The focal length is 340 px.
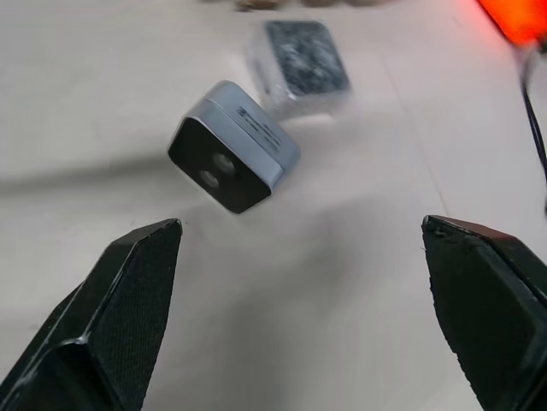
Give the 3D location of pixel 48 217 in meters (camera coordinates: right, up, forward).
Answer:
(-0.076, -0.004, 0.115)

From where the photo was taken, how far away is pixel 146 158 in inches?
5.40

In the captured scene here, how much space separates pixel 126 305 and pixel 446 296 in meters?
0.075

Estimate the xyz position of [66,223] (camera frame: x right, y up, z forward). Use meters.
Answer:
(-0.071, -0.007, 0.117)

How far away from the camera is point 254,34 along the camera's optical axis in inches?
6.47

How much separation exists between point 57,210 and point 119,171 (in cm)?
2.6

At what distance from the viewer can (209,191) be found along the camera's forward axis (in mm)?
141

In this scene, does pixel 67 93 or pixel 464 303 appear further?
pixel 67 93

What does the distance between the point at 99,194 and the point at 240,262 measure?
60 mm

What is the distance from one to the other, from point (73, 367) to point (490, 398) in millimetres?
79

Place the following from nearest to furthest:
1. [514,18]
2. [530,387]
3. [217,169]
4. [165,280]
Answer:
[530,387] → [165,280] → [217,169] → [514,18]

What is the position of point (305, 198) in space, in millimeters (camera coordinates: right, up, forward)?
(18, 3, 163)

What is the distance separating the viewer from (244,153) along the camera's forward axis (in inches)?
4.71

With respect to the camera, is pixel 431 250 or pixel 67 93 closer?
pixel 431 250

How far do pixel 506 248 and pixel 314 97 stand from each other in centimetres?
11.4

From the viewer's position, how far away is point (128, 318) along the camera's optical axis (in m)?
0.067

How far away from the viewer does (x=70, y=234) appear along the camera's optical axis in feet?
0.383

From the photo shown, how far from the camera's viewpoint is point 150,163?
13.8 centimetres

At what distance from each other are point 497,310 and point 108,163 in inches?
5.12

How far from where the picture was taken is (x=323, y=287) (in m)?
0.148

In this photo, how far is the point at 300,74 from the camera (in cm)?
16.1

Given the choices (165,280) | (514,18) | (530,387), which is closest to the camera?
(530,387)

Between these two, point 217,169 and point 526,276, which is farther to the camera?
point 217,169
